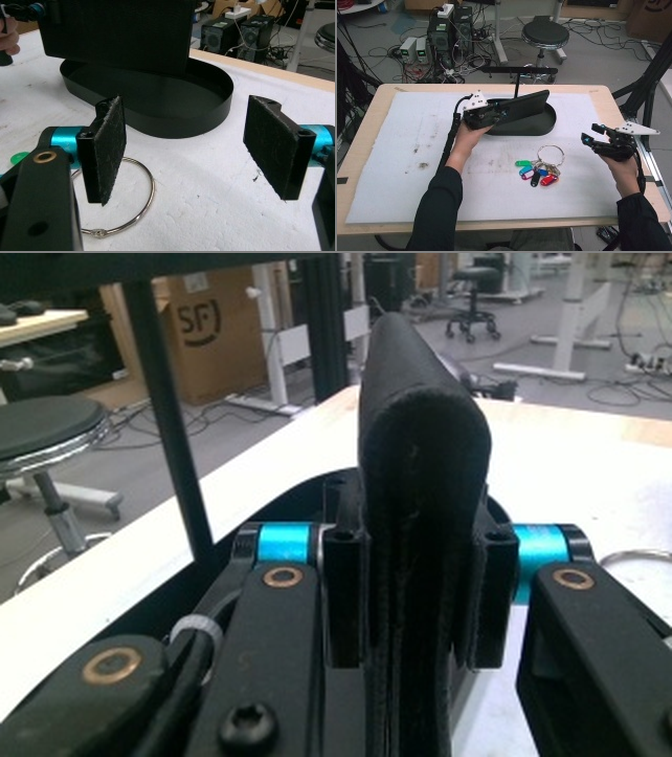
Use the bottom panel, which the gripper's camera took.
[request] How far away from the viewer does the wallet near (425, 443) sit?
[reply] It's 71 millimeters away.
[request] How far away from the viewer does the spot at pixel (255, 352) sit?
[reply] It's 2453 millimeters away.
[request] How far away from the viewer does the spot at pixel (414, 541) sit?
[reply] It's 76 millimeters away.
[request] How far away from the viewer does the spot at pixel (396, 554) sit?
[reply] It's 77 millimeters away.
